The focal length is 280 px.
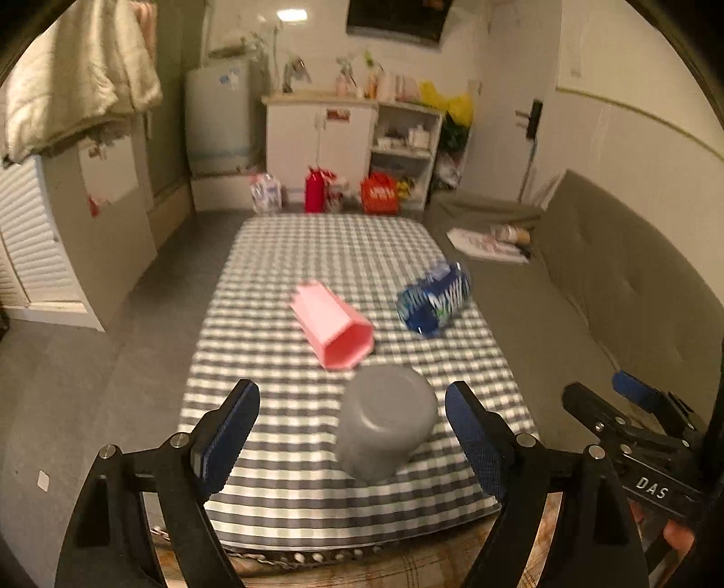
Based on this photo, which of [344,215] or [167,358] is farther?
[167,358]

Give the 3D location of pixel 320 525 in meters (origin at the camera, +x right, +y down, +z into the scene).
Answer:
(-0.027, 0.183, 0.183)

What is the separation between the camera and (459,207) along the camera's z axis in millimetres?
1059

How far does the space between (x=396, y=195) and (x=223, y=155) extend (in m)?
1.228

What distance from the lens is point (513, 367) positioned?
1.968ft

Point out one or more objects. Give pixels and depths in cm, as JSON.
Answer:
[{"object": "checked table", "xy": [316, 253], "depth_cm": 48.3}, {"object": "pink hexagonal cup", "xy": [332, 323], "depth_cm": 28.1}, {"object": "grey cup", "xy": [384, 425], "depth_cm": 16.3}, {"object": "blue bottle", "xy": [434, 303], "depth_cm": 31.8}]

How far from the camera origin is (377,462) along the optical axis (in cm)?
18.1

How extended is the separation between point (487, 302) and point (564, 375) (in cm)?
32.6

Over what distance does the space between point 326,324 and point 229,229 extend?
156.2 centimetres

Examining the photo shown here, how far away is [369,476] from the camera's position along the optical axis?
207mm

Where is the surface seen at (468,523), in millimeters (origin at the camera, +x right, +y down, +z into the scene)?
(112, 207, 193)

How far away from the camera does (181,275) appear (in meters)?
1.198

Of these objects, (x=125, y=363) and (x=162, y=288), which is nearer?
(x=125, y=363)

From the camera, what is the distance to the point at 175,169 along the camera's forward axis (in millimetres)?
1416

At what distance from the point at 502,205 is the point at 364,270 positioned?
990 millimetres

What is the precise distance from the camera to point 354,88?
1461 millimetres

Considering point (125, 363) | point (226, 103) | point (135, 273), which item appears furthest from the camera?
point (226, 103)

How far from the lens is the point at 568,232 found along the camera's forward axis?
0.850 m
